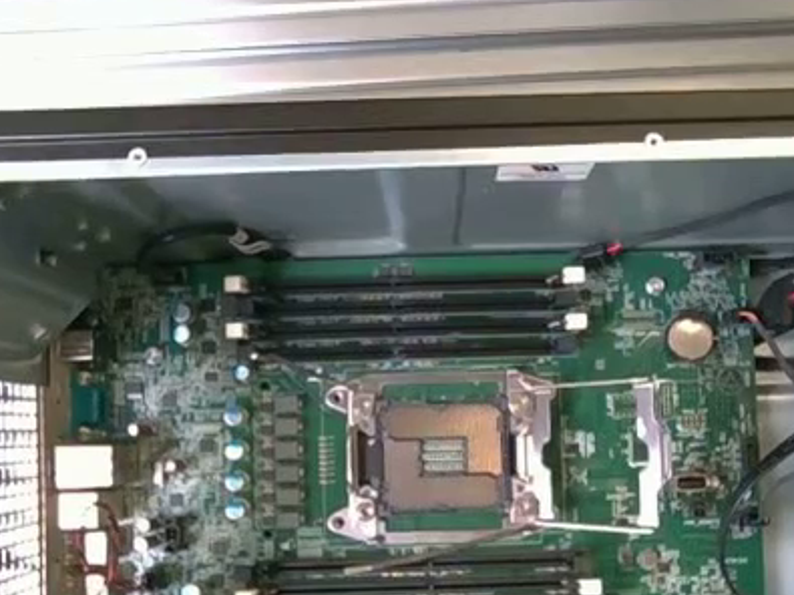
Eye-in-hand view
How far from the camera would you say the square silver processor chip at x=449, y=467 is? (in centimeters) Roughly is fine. approximately 36cm
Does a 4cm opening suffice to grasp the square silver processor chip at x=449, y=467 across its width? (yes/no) no
